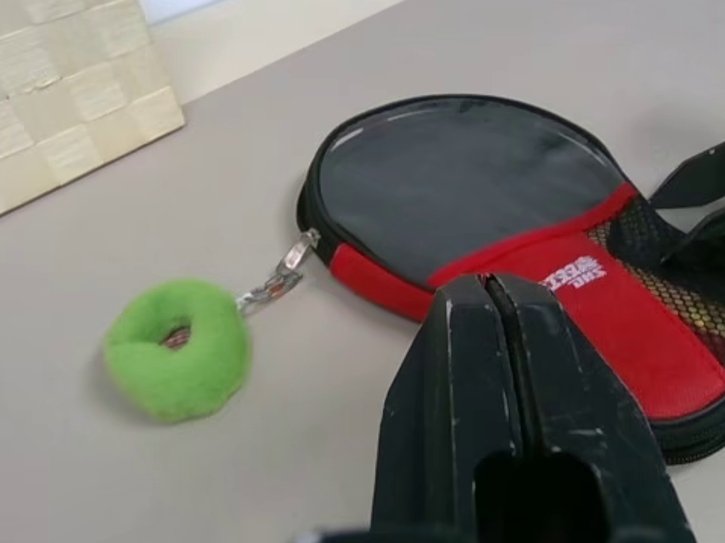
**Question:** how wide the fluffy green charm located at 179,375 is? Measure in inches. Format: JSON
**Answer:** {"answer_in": 2.2}

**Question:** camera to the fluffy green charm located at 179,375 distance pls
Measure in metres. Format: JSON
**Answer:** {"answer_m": 0.241}

